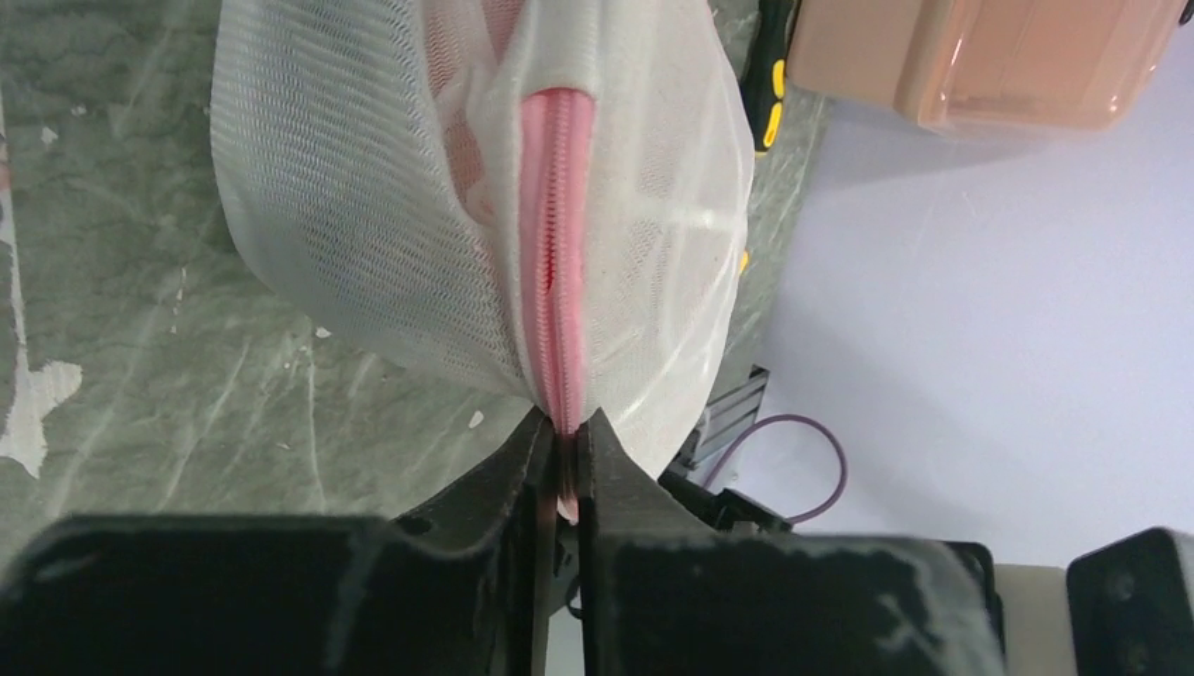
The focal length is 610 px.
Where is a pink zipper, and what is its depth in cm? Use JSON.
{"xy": [558, 109], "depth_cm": 12.0}
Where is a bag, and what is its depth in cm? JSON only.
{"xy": [483, 154], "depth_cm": 12.4}
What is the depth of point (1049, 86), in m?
0.36
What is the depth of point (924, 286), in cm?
61.0
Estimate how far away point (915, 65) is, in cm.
38.9
